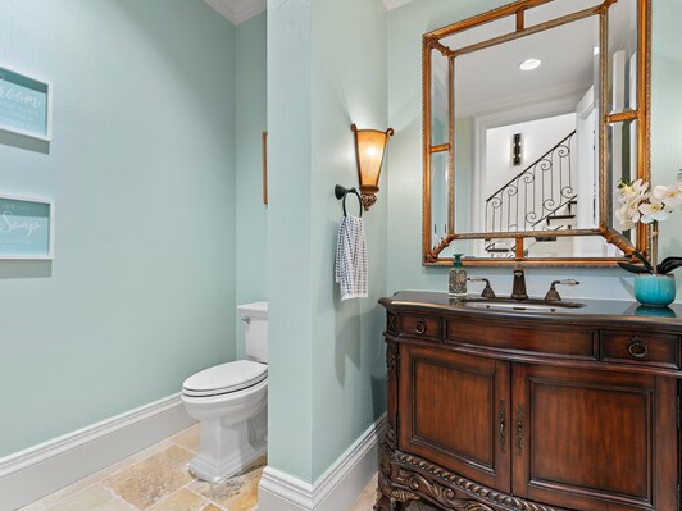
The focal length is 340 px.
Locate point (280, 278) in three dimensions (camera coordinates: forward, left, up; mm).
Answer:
(1469, 258, -98)

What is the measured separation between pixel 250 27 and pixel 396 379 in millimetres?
2801

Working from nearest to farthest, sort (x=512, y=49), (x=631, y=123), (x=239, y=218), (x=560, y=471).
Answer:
(x=560, y=471)
(x=631, y=123)
(x=512, y=49)
(x=239, y=218)

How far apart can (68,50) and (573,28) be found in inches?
101

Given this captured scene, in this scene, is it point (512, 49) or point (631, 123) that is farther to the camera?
point (512, 49)

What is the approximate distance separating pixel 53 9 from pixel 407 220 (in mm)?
2149

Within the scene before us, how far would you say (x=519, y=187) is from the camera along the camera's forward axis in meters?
1.73

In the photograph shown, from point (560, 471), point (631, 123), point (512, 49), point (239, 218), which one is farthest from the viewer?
point (239, 218)

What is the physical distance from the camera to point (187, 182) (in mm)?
2421

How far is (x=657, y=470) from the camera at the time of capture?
107 centimetres

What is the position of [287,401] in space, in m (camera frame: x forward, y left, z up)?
(1.46, 0.22, -0.62)

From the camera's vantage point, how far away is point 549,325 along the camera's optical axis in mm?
1188

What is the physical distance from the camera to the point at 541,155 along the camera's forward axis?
169 centimetres

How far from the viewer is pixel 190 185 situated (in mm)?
2438

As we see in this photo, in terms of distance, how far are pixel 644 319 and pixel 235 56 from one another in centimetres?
308

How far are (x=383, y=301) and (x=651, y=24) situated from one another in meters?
1.68

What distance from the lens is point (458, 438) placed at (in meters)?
1.38

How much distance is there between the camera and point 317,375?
56.0 inches

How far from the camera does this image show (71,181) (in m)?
1.84

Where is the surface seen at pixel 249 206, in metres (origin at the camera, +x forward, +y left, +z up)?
(2.70, 0.72, 0.38)

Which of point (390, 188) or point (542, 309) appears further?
point (390, 188)

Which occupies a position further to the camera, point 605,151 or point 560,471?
point 605,151

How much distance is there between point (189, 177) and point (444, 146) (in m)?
1.74
